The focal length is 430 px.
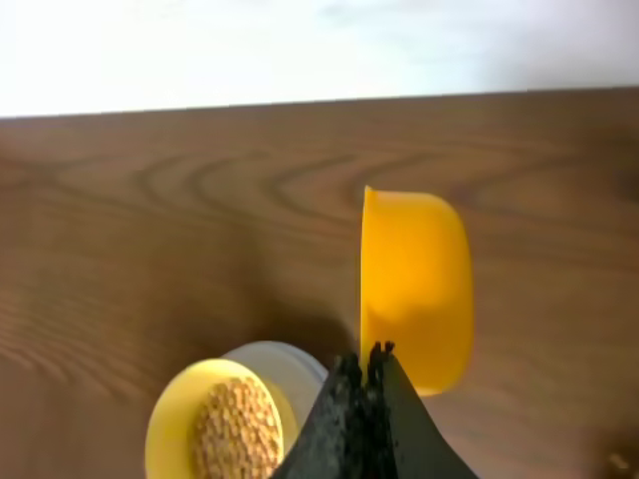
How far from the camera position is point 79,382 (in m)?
0.504

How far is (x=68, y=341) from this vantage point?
0.532m

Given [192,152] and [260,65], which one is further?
[192,152]

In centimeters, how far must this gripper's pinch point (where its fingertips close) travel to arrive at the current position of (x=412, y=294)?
2.9

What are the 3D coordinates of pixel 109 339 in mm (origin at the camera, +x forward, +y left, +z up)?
(505, 235, -113)

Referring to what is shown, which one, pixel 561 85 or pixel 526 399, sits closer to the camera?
pixel 526 399

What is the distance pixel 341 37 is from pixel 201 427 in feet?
1.150

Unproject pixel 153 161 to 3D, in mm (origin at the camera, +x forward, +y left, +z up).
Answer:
(569, 211, 100)

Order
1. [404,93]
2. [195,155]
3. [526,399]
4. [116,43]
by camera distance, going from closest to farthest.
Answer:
[526,399], [404,93], [116,43], [195,155]

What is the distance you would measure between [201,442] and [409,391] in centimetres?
33.0

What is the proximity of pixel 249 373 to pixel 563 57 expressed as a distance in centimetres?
35.0

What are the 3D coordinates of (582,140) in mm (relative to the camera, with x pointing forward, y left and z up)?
(346, -222, 84)

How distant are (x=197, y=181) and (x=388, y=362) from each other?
1.553 feet

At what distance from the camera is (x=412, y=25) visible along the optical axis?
1.124 feet

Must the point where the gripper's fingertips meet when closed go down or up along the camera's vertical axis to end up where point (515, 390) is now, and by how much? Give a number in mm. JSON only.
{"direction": "down", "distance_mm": 79}

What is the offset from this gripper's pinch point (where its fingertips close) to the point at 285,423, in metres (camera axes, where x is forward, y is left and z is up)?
(0.214, 0.031, -0.096)

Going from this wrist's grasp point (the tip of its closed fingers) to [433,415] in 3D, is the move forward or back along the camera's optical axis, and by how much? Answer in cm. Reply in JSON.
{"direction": "forward", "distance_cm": 23.8}

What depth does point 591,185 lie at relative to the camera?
1.090 ft

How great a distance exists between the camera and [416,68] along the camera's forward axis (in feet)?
1.279

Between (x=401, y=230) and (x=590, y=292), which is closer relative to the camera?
(x=401, y=230)

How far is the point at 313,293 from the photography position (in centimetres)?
41.1

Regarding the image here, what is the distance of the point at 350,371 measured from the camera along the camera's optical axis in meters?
0.085

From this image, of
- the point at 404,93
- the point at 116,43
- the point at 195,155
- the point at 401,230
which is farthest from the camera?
the point at 195,155

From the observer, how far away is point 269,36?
400mm

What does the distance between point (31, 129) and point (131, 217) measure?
1.047ft

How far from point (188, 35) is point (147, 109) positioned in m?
0.212

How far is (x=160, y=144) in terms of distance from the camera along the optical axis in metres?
0.574
